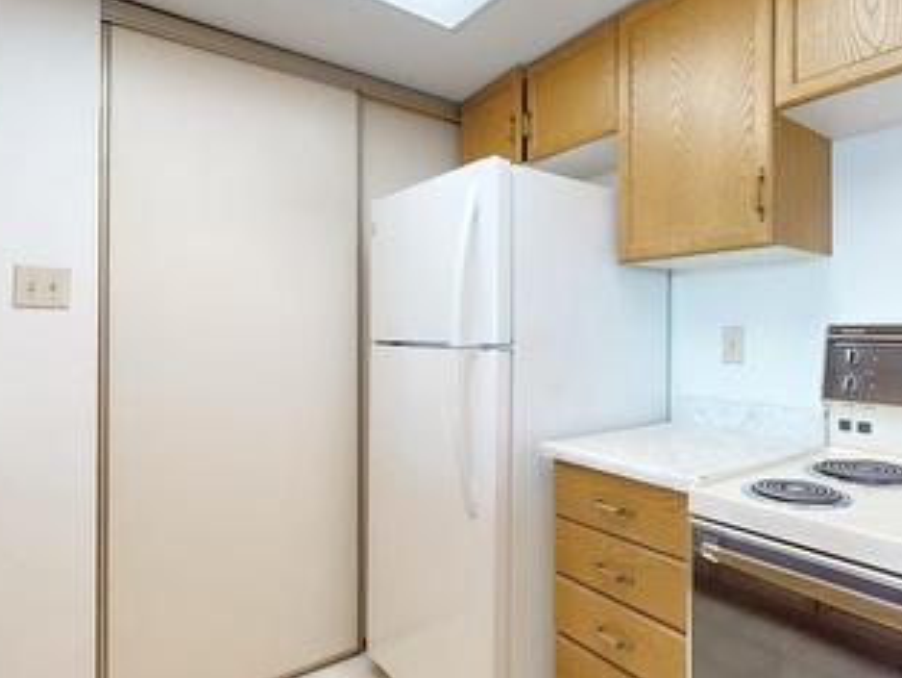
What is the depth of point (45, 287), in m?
1.605
